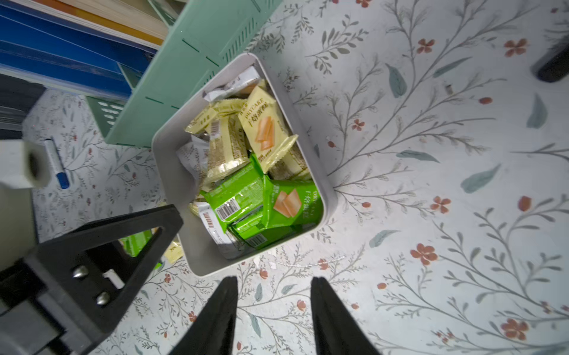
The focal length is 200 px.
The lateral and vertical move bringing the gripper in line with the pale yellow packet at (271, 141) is 6 mm to the left and 27 mm up.
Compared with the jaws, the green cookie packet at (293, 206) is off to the right.
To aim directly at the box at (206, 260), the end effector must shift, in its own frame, down.
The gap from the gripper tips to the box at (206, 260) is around 188 mm.
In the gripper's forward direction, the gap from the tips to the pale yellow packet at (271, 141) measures 125 mm.
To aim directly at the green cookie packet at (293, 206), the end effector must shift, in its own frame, down.
